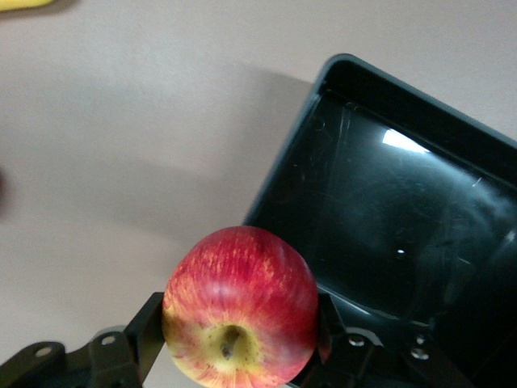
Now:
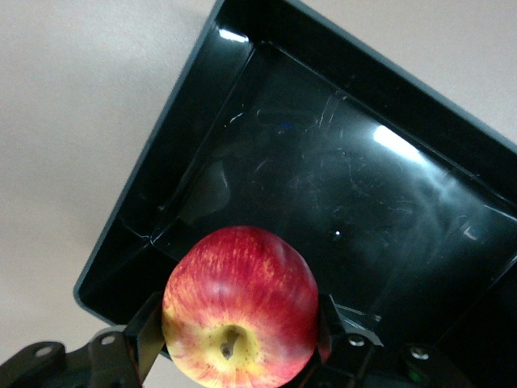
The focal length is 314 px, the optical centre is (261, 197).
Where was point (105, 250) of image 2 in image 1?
hidden
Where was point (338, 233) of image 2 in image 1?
[401, 251]
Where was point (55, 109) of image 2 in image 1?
[141, 160]
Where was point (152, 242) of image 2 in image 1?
hidden
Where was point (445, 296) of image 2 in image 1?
[506, 302]
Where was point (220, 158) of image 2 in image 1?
[292, 193]
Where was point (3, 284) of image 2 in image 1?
[93, 318]
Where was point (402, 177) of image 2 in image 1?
[459, 198]
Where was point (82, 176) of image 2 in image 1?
[166, 217]
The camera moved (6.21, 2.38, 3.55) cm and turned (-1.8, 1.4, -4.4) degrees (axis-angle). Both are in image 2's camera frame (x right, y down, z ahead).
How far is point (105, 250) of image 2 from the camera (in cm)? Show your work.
In image 1: hidden, so can't triangulate
Depth by eye ~ 22.4 cm
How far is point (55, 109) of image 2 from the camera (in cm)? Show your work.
In image 1: (141, 160)
Lens distortion: small
With the camera's turn undone = (141, 160) rotated by (1.8, -1.4, 4.4) degrees = (135, 140)
Parallax in x = 135 - 55 = 80 px
Pixels from centre = 135 - 261 = -126 px
Depth = (focal length * move right - pixels from centre * move ahead) / parallax = (314 * 6.21 - (-126) * 3.55) / 80 = (1949.94 - (-447.3)) / 80 = 2397.24 / 80 = 30.0 cm
